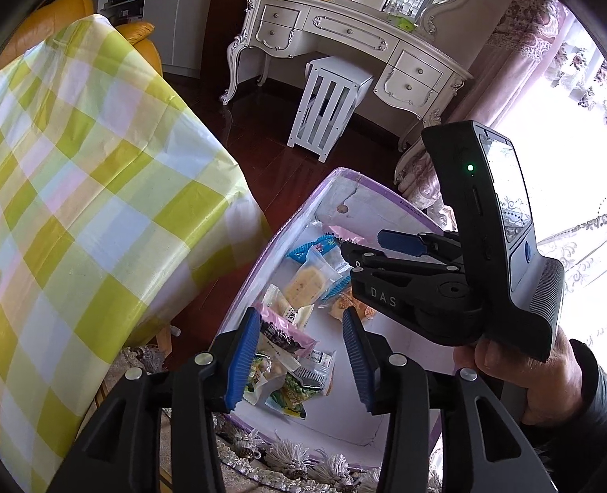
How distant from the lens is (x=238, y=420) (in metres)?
0.143

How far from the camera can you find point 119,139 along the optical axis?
0.189 meters

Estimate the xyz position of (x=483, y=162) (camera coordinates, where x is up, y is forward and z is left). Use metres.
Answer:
(0.034, 0.073, -0.072)

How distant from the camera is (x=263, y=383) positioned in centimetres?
23.7

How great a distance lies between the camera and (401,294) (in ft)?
0.365

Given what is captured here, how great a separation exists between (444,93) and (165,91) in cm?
117.8

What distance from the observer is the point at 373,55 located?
2.723 ft

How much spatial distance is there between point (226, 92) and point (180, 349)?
1.422m

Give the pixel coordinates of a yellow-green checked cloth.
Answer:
[77,197]

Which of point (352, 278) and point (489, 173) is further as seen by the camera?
point (352, 278)

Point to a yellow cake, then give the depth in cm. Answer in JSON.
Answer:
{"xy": [304, 283], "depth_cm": 30.0}

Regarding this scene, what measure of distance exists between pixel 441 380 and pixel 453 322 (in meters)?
0.032

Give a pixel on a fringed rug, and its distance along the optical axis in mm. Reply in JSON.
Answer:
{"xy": [292, 460], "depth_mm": 117}

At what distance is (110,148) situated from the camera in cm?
18.5

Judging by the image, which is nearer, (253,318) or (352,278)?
(253,318)

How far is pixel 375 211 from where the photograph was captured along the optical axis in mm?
347

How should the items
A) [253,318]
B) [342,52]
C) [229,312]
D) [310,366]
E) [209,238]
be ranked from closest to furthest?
[253,318] < [229,312] < [209,238] < [310,366] < [342,52]

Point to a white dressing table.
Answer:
[341, 37]

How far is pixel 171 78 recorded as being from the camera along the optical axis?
54.89 inches

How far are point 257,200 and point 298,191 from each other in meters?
0.202

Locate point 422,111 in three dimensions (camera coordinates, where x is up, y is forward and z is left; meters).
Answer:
(0.668, 0.951, -0.587)
